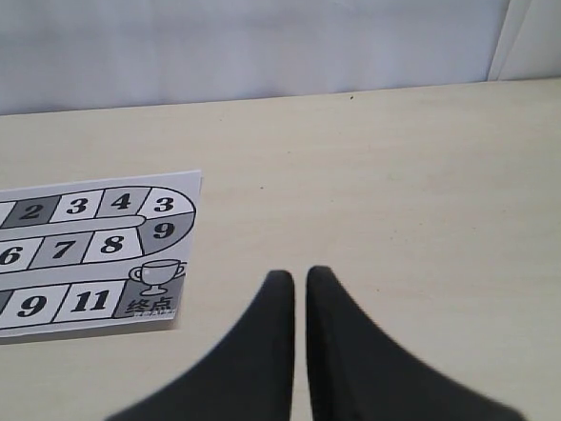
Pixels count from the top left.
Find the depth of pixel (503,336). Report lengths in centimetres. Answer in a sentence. Measured from the camera, pixel (503,336) is 32.7 centimeters away.
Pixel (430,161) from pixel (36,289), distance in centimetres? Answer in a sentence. Pixel (430,161) and pixel (36,289) sit about 40.1 centimeters from each other.
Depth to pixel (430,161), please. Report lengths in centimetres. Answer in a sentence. Relative to the camera, pixel (430,161) sits at a depth of 51.2 centimeters.
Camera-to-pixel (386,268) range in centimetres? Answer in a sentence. Pixel (386,268) appears at a camera distance of 38.6 centimeters.
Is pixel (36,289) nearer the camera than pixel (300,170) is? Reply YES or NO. YES
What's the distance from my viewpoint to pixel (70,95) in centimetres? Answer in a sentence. Pixel (70,95) has a depth from the camera of 67.8 centimeters.
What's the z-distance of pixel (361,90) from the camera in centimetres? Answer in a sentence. The camera sees pixel (361,90) at a depth of 67.6 centimeters.
